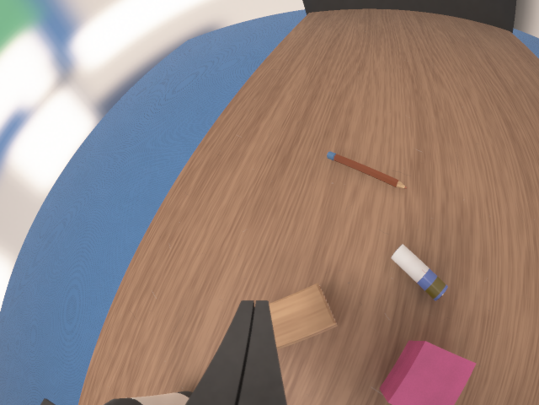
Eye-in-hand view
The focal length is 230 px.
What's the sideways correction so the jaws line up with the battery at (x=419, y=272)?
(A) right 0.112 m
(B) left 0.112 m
(A)

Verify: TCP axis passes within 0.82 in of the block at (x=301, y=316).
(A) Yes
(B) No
(B)

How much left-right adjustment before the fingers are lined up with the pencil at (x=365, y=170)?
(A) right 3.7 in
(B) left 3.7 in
(A)

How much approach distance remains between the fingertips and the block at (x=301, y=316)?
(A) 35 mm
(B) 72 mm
(A)

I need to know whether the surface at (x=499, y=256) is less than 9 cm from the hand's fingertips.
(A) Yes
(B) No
(B)

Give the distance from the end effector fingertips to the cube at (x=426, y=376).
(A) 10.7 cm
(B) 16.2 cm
(A)

